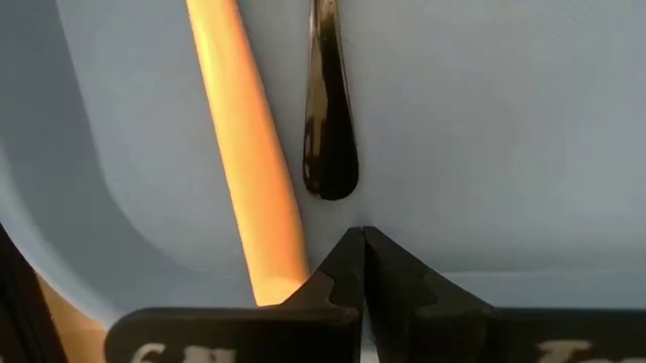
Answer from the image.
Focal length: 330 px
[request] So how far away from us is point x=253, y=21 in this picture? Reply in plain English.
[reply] Relative to the camera, point x=253, y=21 sits at a depth of 9.0 cm.
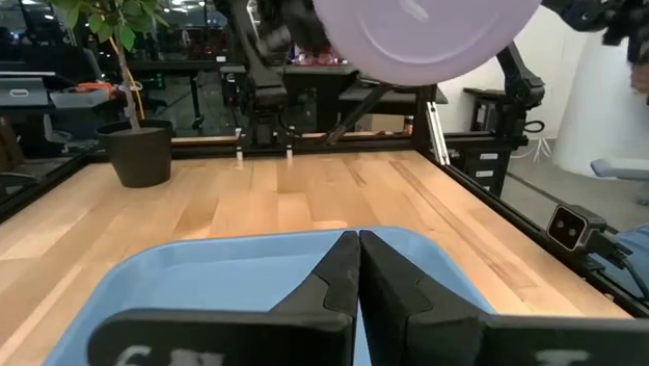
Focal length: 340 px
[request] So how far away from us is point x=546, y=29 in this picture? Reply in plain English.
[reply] Relative to the camera, point x=546, y=29 sits at a depth of 286.8 cm.
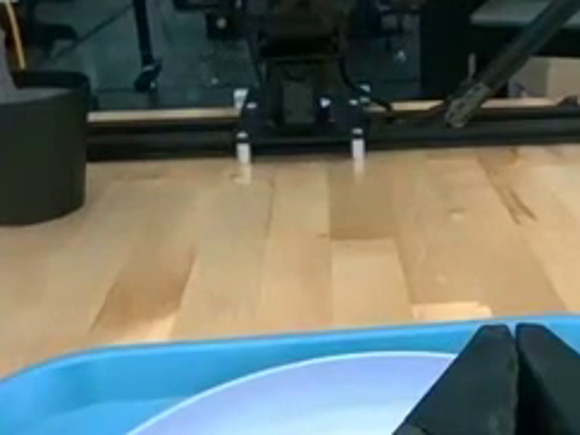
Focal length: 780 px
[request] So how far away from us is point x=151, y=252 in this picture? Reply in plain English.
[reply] Relative to the camera, point x=151, y=252 sits at a depth of 59.2 cm.
